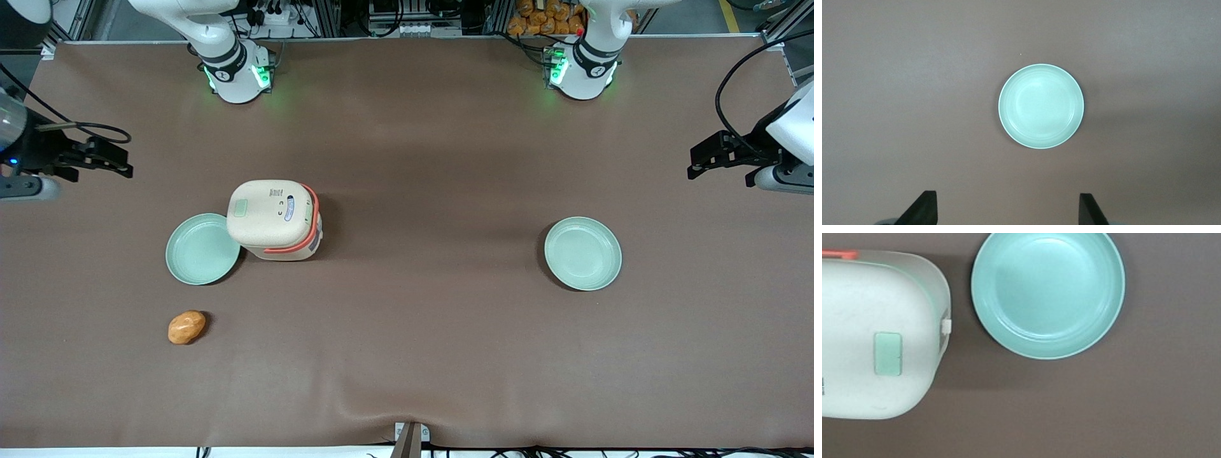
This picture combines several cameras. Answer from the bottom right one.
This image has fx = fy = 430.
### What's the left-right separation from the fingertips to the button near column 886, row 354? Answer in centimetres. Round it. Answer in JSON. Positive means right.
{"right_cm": -11}

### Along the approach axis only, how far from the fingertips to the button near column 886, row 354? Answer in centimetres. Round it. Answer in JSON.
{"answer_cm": 25}

